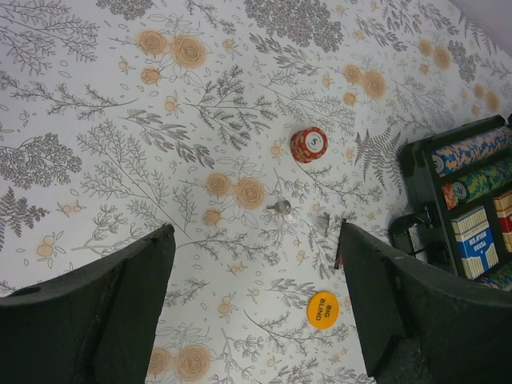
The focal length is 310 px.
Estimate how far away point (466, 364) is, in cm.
6.3
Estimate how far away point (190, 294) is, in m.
0.350
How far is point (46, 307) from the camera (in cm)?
6.1
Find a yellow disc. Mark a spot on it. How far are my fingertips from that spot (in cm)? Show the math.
Where the fingertips would meet: pixel (256, 234), depth ≈ 14.9 cm
Yellow disc: pixel (322, 309), depth ≈ 41.2 cm
Ahead = object depth − fingertip depth = 41.2 − 14.9 = 26.3 cm
Right of the fingertips ≈ 8.4 cm
Down from the fingertips ≈ 13.4 cm
Straight-line distance = √(ahead² + right² + down²) = √(26.3² + 8.4² + 13.4²) = 30.7 cm
